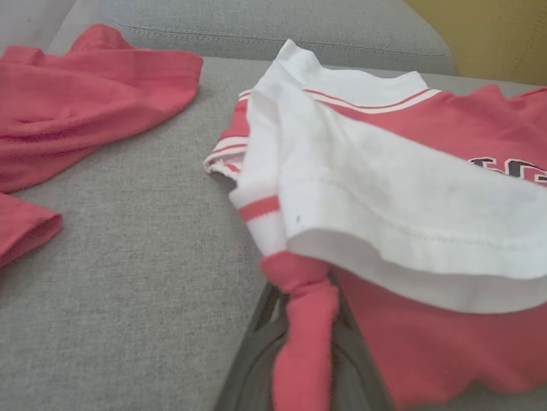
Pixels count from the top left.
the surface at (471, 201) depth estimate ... 11.4 centimeters
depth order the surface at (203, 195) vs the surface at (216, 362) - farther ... the surface at (203, 195)
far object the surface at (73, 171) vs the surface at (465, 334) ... the surface at (73, 171)
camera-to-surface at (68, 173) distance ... 18.8 centimeters
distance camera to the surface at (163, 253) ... 15.8 centimeters
